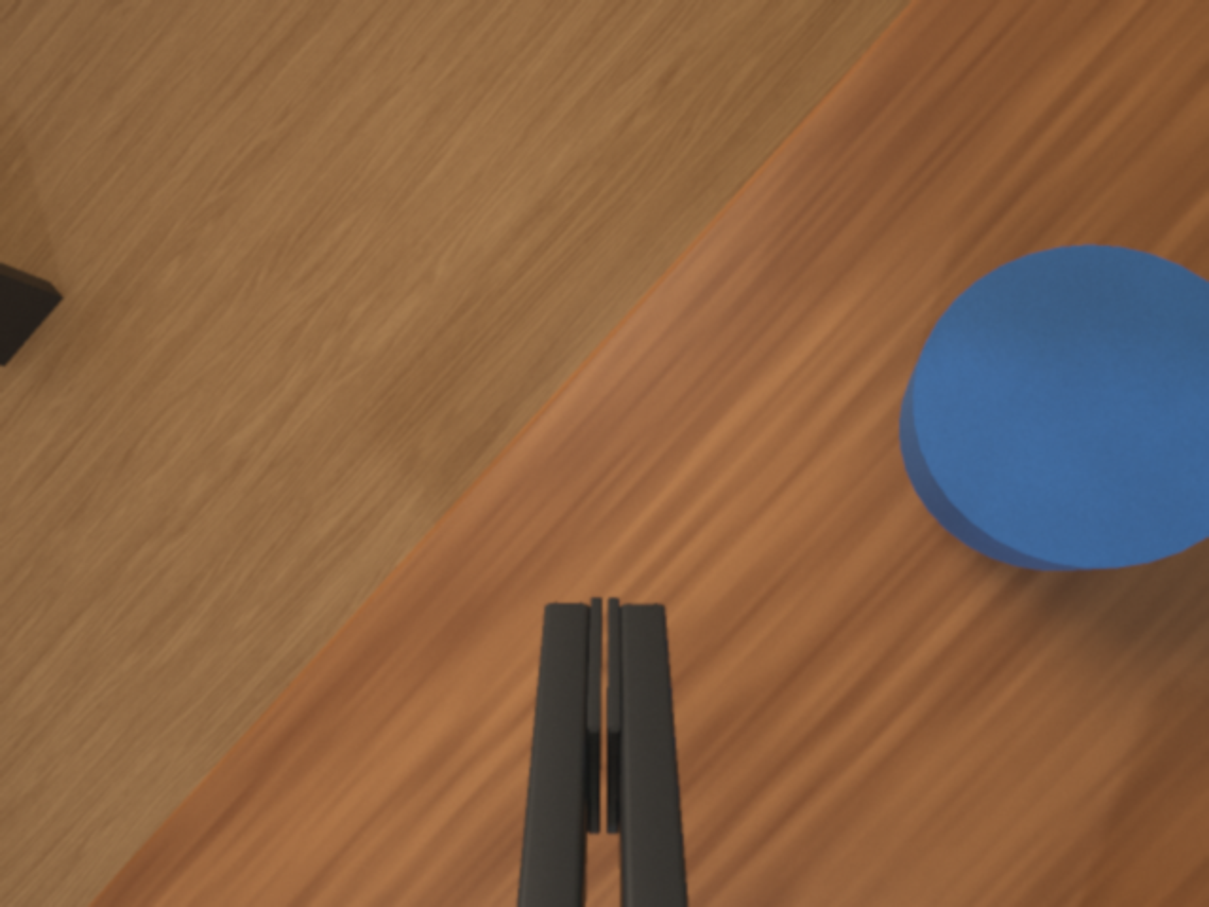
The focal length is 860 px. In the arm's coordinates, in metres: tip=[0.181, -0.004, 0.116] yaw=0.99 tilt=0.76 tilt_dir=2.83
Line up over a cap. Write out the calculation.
Cap: at (1066, 410)
Going straight down, the gripper lands at: (681, 626)
Offset right in the image: about 0.069 m
Offset up in the image: about 0.038 m
Image right, in the arm's axes = (cos(yaw), sin(yaw)) = (cos(0.99), sin(0.99)) = (0.549, 0.836)
Image up, in the arm's axes = (-sin(yaw), cos(yaw)) = (-0.836, 0.549)
Move = offset right * image right + offset up * image up = 0.069 * (0.549, 0.836) + 0.038 * (-0.836, 0.549) = (0.006, 0.079) m
New position = tip + move = (0.181, -0.004) + (0.006, 0.079) = (0.187, 0.075) m
Distance to move = sqrt(0.006^2 + 0.079^2) = 0.079 m
Lined up to begin with (within 0.02 m)? 0.079 >= 0.02, so no
